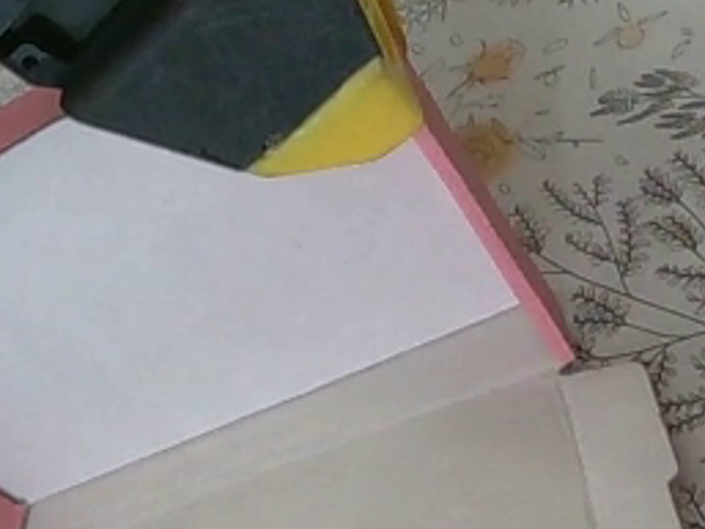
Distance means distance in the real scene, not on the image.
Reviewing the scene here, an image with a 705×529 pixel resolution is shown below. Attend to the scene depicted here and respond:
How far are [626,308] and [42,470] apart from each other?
0.194 m

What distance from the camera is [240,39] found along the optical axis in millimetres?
188

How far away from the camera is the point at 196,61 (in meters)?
0.190

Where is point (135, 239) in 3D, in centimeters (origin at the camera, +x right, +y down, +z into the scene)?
(-5.6, -0.6, 28.0)

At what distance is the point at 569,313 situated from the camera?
304 millimetres

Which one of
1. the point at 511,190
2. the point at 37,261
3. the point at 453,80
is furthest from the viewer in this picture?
the point at 453,80

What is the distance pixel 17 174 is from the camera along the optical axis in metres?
0.259

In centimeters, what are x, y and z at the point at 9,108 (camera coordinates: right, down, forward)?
(-7.9, -3.6, 25.1)

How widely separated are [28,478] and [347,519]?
11.6 cm

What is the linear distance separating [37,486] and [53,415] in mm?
42

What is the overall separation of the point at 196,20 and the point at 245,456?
0.181m

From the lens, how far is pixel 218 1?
0.182 m

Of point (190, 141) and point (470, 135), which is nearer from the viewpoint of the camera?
point (190, 141)

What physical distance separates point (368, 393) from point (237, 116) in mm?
144

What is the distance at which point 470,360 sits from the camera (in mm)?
312

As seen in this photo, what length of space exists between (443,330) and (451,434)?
0.108 feet

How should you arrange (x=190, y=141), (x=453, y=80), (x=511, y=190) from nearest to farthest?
(x=190, y=141), (x=511, y=190), (x=453, y=80)

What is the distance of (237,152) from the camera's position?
20.4cm

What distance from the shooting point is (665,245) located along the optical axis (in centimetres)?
30.0

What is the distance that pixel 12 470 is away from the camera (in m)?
0.351

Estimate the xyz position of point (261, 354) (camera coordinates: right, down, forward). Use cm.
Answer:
(-2.7, 2.7, 32.0)

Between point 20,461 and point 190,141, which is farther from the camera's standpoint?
point 20,461
